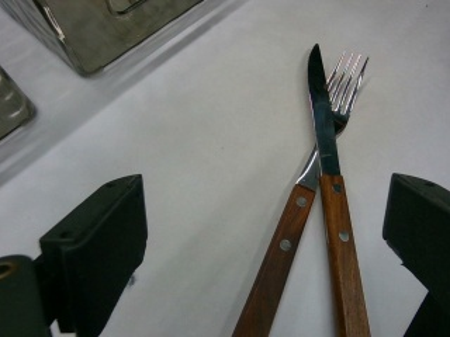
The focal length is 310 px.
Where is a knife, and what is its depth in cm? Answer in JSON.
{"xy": [343, 270], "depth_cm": 16.0}
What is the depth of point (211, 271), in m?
0.17
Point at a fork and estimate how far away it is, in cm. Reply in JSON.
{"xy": [258, 316], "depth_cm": 14.8}
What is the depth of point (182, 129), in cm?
19.9
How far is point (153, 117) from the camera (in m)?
0.20
